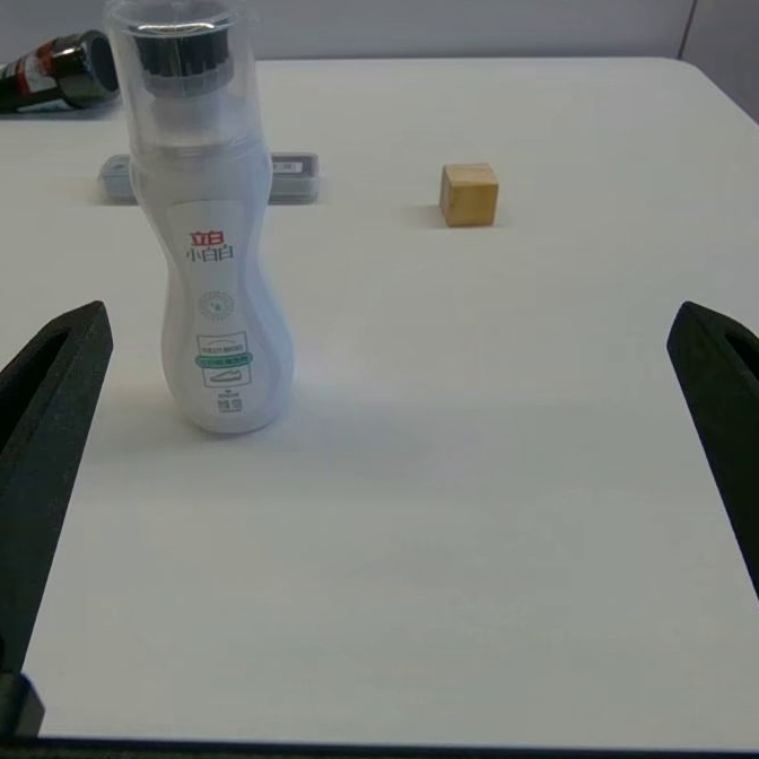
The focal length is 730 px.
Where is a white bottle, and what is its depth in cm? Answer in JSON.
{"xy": [175, 26], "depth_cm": 22.2}
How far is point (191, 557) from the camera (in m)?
0.293
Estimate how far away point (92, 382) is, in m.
0.122
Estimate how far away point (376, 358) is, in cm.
38.0
